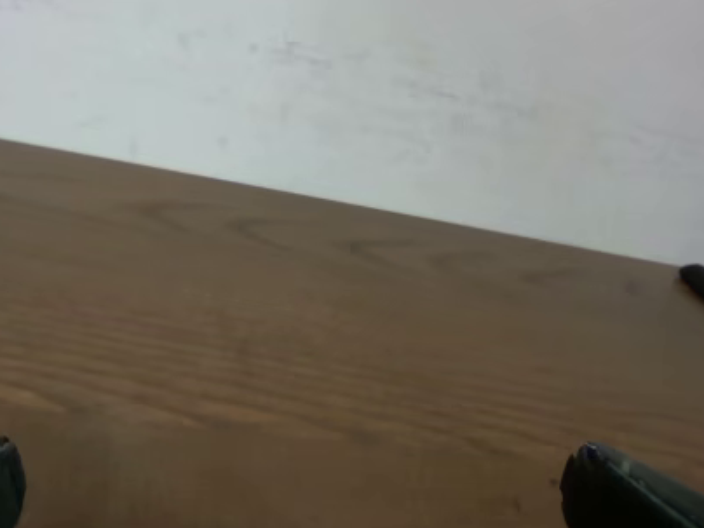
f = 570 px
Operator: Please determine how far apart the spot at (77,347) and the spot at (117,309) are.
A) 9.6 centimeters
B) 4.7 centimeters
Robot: B) 4.7 centimeters
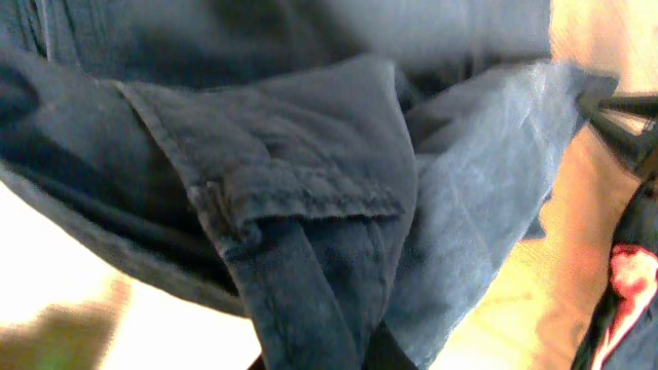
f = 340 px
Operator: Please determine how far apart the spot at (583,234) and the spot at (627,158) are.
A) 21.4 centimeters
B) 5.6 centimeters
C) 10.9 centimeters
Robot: A) 21.4 centimeters
